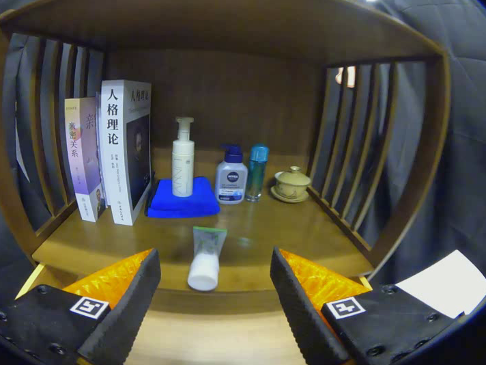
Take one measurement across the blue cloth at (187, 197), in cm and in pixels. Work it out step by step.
Actual size ≈ 12.5 cm
Opposite edges: (151, 200), (214, 195)
Size in the image = sqrt((214 - 151)^2 + (200 - 195)^2) = 63 px
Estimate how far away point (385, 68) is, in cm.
25.7
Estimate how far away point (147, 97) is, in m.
0.41
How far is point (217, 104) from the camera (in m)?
0.49
